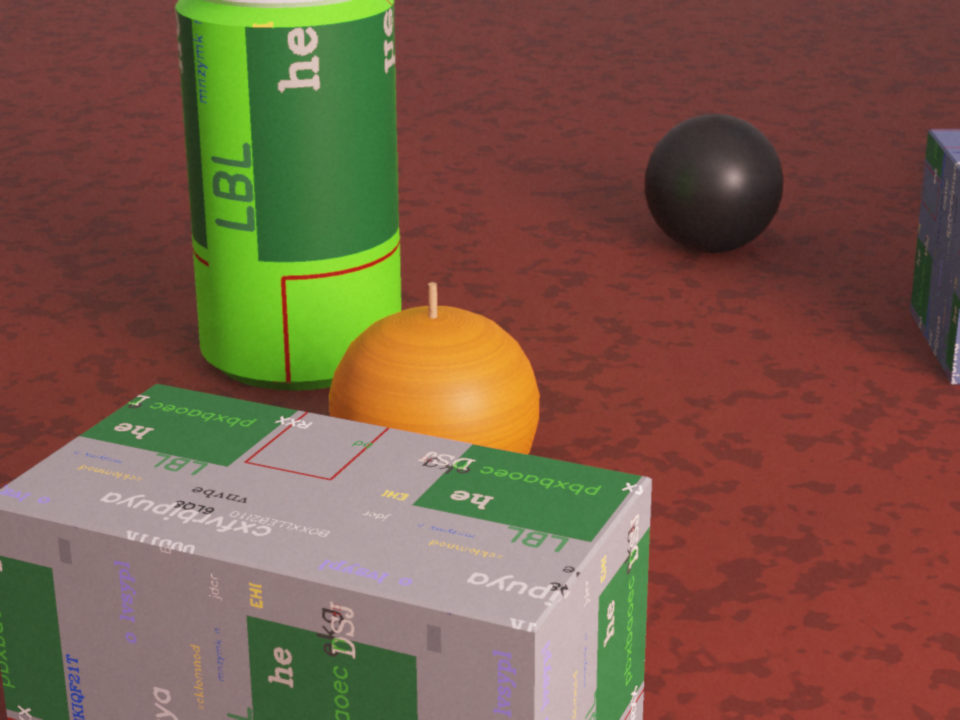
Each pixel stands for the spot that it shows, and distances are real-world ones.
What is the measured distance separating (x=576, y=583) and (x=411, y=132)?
1.901 feet

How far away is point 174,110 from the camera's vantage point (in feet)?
3.08

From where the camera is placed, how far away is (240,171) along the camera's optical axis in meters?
0.57

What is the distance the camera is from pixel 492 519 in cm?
36.4

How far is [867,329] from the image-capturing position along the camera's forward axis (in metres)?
0.66

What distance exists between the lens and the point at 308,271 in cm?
58.4

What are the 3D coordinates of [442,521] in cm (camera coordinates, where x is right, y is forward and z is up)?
(-0.8, 36.3, -3.3)

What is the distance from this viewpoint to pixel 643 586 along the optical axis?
389mm

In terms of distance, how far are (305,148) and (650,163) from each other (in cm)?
19.7

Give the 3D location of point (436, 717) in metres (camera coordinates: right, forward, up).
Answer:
(-0.008, 0.343, -0.069)

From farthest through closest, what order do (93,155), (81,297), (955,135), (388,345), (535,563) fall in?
(93,155) → (81,297) → (955,135) → (388,345) → (535,563)

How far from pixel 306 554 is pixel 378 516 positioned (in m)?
0.02

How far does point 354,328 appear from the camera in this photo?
23.58 inches

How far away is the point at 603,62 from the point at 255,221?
0.49 meters

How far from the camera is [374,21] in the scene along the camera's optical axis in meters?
0.57

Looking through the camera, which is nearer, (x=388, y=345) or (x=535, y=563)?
(x=535, y=563)

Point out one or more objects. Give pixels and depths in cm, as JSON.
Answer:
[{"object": "ball", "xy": [713, 183], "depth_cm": 69.7}]
